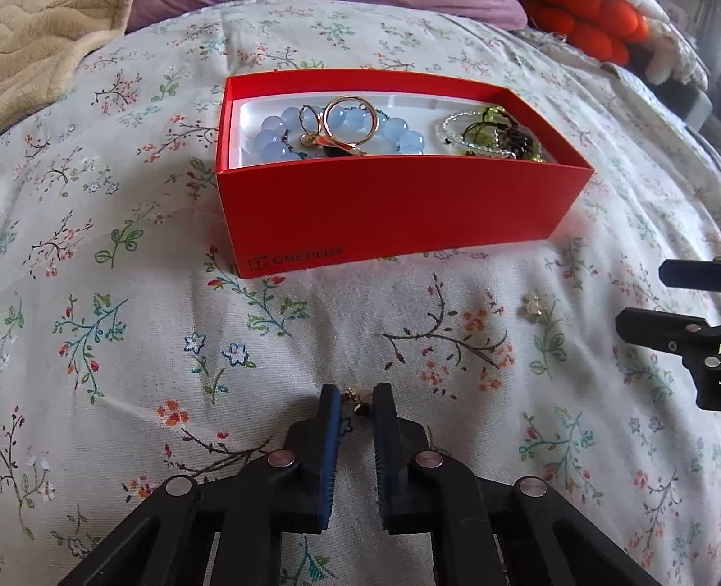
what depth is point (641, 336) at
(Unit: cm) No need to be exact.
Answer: about 12 centimetres
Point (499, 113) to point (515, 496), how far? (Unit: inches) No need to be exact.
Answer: about 8 inches
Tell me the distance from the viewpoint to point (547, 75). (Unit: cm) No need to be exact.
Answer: about 32 centimetres
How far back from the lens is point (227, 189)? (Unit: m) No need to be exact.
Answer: about 0.10 metres
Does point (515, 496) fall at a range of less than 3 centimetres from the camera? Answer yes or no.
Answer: no
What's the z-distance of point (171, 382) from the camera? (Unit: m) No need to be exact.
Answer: about 0.10 metres
